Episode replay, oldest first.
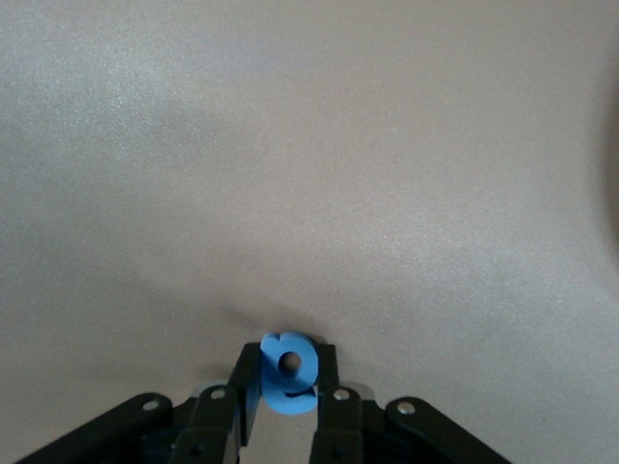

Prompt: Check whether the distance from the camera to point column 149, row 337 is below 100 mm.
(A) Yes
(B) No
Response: (B) No

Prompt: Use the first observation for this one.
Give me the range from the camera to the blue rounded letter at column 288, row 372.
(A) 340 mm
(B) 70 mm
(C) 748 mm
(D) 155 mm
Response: (D) 155 mm

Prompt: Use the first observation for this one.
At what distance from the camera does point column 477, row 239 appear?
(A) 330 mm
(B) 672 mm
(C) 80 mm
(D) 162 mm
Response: (D) 162 mm

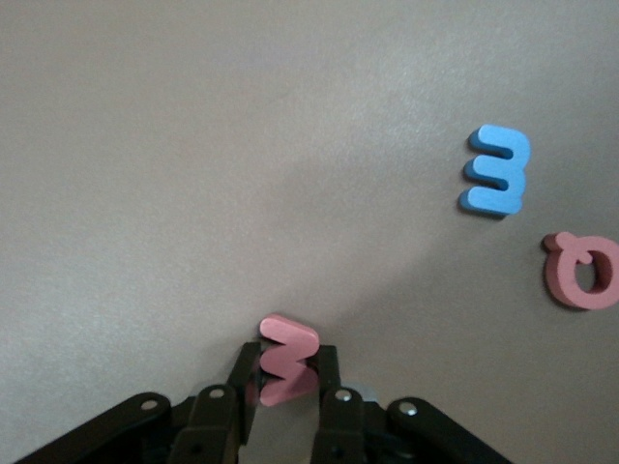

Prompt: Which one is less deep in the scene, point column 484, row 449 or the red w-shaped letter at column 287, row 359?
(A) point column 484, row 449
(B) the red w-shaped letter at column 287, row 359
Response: (A) point column 484, row 449

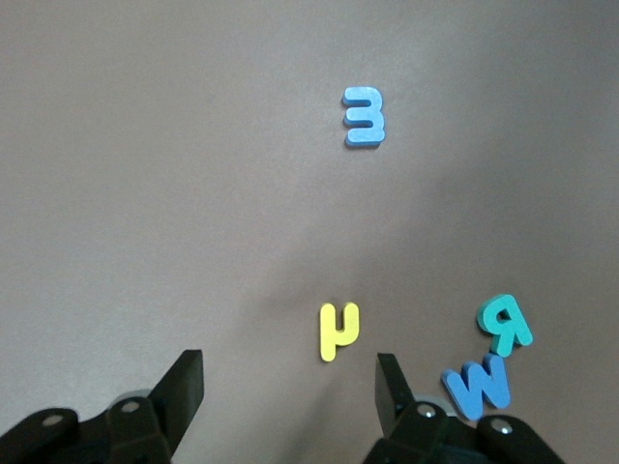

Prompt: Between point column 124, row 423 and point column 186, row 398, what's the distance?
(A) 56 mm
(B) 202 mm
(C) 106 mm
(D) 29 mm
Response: (D) 29 mm

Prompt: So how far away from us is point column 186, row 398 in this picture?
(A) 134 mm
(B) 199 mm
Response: (A) 134 mm

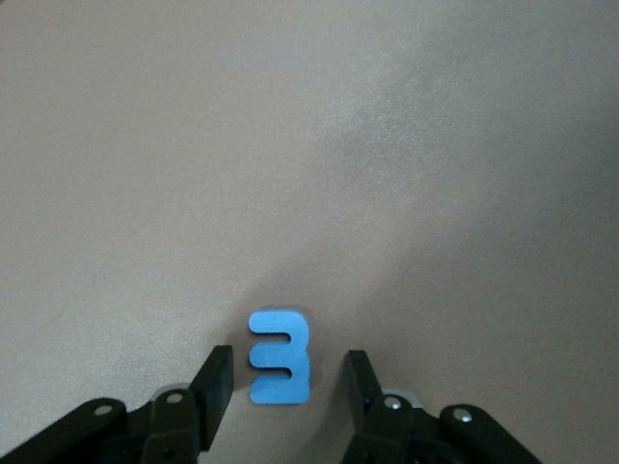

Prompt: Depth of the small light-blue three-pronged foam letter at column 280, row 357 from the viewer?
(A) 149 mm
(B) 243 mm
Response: (A) 149 mm

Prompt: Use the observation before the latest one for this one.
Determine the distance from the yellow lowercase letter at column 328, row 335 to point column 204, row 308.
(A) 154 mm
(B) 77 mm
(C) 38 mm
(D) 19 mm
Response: (B) 77 mm

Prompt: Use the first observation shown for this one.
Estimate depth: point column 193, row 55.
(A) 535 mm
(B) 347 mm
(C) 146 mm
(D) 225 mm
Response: (C) 146 mm

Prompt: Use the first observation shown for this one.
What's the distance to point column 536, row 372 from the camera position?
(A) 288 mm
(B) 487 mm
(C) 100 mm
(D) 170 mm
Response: (D) 170 mm

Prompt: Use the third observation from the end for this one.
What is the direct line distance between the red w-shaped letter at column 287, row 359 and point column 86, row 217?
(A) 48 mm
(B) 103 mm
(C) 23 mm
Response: (B) 103 mm

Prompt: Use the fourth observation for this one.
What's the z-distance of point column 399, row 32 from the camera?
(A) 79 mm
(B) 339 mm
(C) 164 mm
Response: (C) 164 mm

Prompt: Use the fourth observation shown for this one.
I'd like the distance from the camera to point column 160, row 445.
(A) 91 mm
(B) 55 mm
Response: (A) 91 mm

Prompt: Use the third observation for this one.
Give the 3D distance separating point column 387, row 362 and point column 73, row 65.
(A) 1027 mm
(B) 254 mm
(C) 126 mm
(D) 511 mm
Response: (B) 254 mm

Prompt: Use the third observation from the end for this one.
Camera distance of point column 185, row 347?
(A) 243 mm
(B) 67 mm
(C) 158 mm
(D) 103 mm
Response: (C) 158 mm

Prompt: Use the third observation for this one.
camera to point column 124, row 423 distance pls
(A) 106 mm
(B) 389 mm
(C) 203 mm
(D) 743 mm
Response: (A) 106 mm

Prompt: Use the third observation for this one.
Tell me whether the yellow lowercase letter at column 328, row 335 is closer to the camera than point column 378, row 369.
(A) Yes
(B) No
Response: (B) No

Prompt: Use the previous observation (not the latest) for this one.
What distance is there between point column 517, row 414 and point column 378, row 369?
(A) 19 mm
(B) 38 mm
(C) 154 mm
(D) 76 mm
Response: (C) 154 mm

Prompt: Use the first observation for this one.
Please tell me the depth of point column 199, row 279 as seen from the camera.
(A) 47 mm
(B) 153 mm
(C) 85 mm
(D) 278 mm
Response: (B) 153 mm

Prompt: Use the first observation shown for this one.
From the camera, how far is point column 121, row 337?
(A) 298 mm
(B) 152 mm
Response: (B) 152 mm

